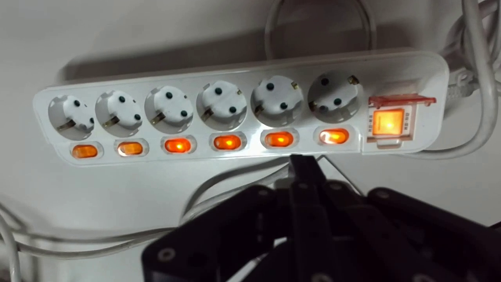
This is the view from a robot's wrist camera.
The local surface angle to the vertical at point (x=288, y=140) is 89°.
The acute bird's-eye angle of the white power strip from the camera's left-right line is 6°.
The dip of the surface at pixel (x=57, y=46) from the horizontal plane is 0°.
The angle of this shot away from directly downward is 23°.
